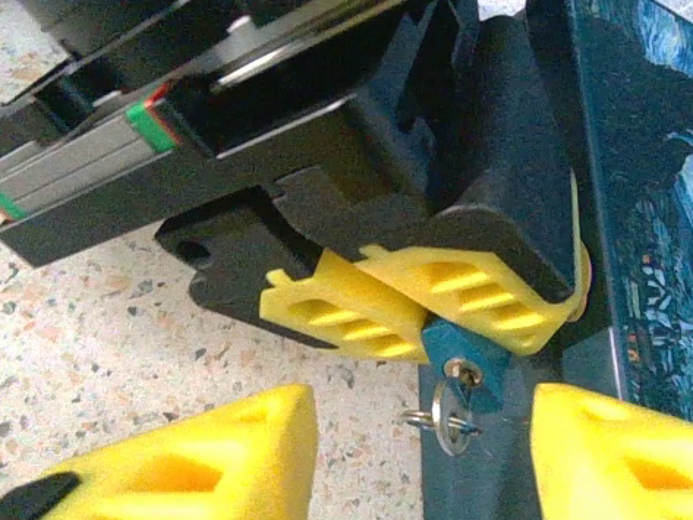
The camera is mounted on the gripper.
Which direction, left or right, would you tug the key at pixel 460,406 to get it farther from the middle of the image? Format: JSON

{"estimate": "right"}

Swinging the camera to the right, is the key at pixel 460,406 lost from view earlier or later than the middle of the current shot? Format: JSON

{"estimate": "later"}

